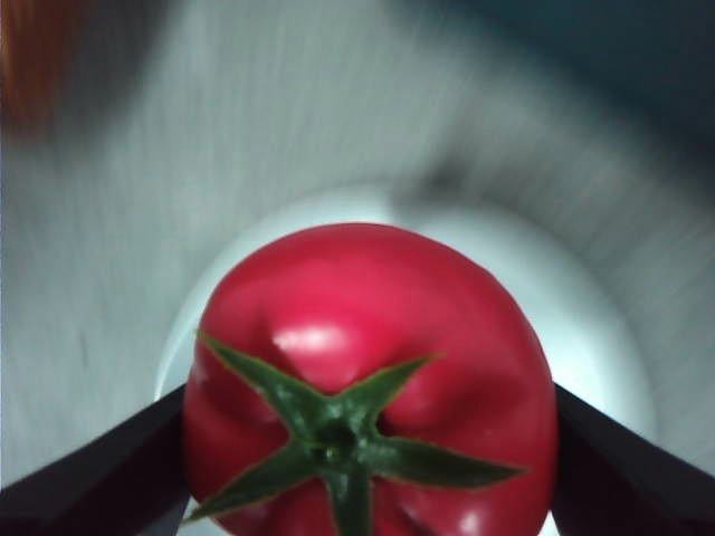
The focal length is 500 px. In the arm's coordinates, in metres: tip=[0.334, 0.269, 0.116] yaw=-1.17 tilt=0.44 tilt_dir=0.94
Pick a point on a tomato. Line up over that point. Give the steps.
Tomato: pixel (369, 369)
Where the gripper would land: (370, 387)
Offset right in the picture ≈ 0.010 m
Offset up in the picture ≈ 0.014 m
Picture right, in the arm's axes = (cos(yaw), sin(yaw)) = (cos(-1.17), sin(-1.17)) = (0.390, -0.921)
Picture up, in the arm's axes = (-sin(yaw), cos(yaw)) = (0.921, 0.390)
Move = offset right × picture right + offset up × picture up = 0.010 × (0.390, -0.921) + 0.014 × (0.921, 0.390) = (0.017, -0.004) m
New position = tip + move = (0.334, 0.269) + (0.017, -0.004) = (0.351, 0.265) m
Length of the move = √(0.017² + (-0.004)²) = 0.017 m
Already lined up (within 0.02 m)? 0.017 < 0.02, so yes
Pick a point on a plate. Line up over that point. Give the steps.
Plate: pixel (604, 323)
Where the gripper would land: (370, 387)
Offset right in the picture ≈ 0.069 m
Offset up in the picture ≈ 0.010 m
Picture right, in the arm's axes = (cos(yaw), sin(yaw)) = (cos(-1.17), sin(-1.17)) = (0.390, -0.921)
Picture up, in the arm's axes = (-sin(yaw), cos(yaw)) = (0.921, 0.390)
Move = offset right × picture right + offset up × picture up = 0.069 × (0.390, -0.921) + 0.010 × (0.921, 0.390) = (0.036, -0.060) m
New position = tip + move = (0.334, 0.269) + (0.036, -0.060) = (0.370, 0.209) m
Length of the move = √(0.036² + (-0.060)²) = 0.070 m
Already lined up (within 0.02 m)? 0.070 ≥ 0.02, so no
